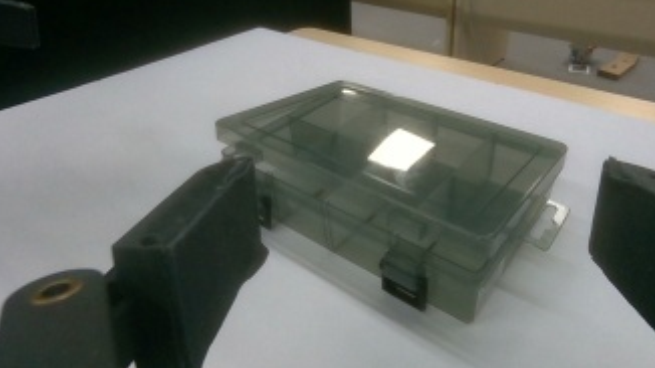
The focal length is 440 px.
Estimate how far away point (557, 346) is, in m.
0.219
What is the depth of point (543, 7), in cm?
164.1
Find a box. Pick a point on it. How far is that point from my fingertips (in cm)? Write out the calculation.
Where the fingertips would meet: at (419, 184), depth ~ 11.2 cm
Box: at (358, 194), depth ~ 24.3 cm
Forward = object depth - fingertip depth = 24.3 - 11.2 = 13.1 cm
Right of the fingertips ~ -2.3 cm
Down from the fingertips ~ 1.5 cm
Total distance = sqrt(forward**2 + right**2 + down**2) = sqrt(13.1**2 + (-2.3)**2 + 1.5**2) = 13.4 cm
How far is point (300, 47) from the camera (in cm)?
59.6
